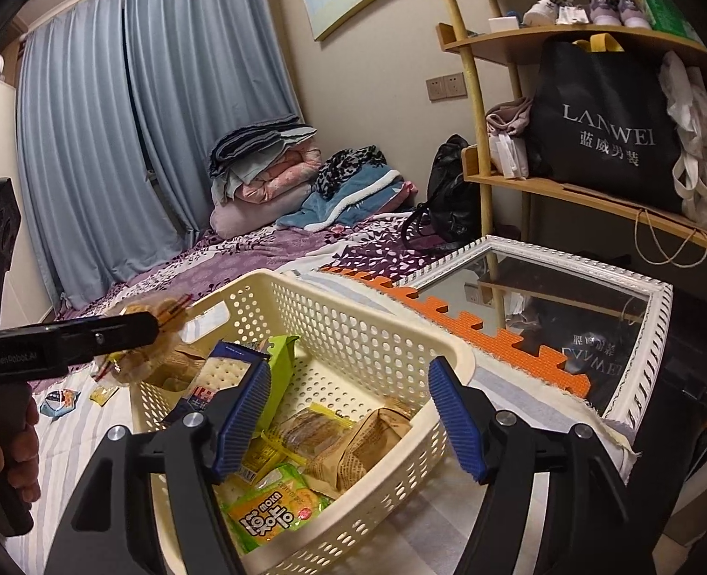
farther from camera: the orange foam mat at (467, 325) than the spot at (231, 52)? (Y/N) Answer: N
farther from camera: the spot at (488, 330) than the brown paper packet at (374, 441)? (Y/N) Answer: Y
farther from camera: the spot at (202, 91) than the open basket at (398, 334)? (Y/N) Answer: Y
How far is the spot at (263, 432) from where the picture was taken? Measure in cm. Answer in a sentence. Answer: From where the picture was taken, the spot at (263, 432) is about 21.8 cm away.
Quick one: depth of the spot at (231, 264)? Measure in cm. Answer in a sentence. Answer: The spot at (231, 264) has a depth from the camera of 104.4 cm.
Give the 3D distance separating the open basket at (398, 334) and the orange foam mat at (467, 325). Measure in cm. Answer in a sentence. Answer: In the real scene, the open basket at (398, 334) and the orange foam mat at (467, 325) are separated by 17.1 cm, point to point.
